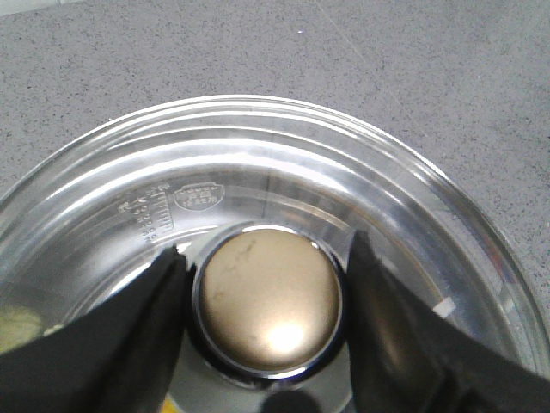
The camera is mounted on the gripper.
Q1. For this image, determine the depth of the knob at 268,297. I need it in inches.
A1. 4.2 inches

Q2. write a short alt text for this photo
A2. a gripper's dark fingers on either side of the knob on a round, shiny lid.

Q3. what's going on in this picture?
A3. two dark gripper fingers are around a bronze-topped knob on a shiny round lid, with a speckled grey surface behind it.

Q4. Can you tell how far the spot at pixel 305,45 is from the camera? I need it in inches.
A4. 19.0 inches

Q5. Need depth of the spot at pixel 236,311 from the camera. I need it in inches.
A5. 4.1 inches

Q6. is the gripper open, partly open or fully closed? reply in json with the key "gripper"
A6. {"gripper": "partly open"}

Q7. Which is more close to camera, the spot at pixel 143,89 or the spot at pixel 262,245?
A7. the spot at pixel 262,245

